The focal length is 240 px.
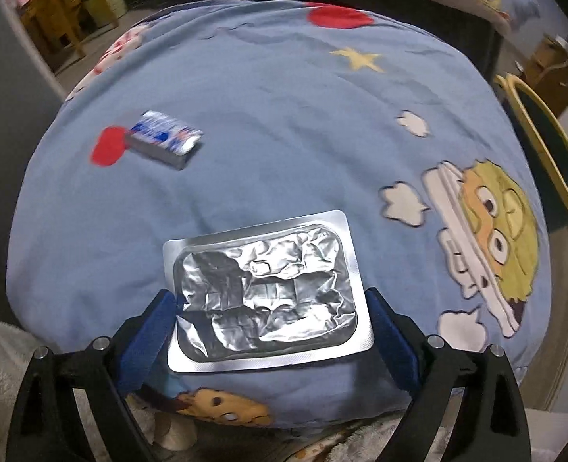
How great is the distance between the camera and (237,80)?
16.6cm

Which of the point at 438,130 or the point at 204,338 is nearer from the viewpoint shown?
the point at 204,338

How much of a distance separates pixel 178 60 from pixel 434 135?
23.7 centimetres

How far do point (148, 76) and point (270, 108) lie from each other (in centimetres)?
12.7

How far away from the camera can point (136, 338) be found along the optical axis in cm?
6.9

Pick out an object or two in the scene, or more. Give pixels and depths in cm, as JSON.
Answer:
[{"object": "silver foil blister pack", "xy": [268, 289], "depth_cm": 10.7}, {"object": "blue cartoon cloth", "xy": [291, 134], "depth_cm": 15.0}, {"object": "small blue-and-white wrapper", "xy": [166, 140], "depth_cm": 13.3}]

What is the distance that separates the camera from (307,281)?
0.353 feet

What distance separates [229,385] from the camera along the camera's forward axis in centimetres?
10.1

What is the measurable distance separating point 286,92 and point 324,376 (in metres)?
0.187

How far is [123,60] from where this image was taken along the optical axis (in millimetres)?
163

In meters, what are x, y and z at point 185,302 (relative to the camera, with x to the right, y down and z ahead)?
(-0.046, 0.034, 0.106)

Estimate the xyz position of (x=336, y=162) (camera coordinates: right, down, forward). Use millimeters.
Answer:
(33, -42, 144)

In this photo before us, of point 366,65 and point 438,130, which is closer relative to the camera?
point 438,130

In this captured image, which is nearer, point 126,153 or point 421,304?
point 421,304

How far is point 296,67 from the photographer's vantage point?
17.5 cm

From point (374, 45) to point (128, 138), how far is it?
260 millimetres

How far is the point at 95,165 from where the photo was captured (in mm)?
134

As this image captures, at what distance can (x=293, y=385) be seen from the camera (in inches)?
4.03
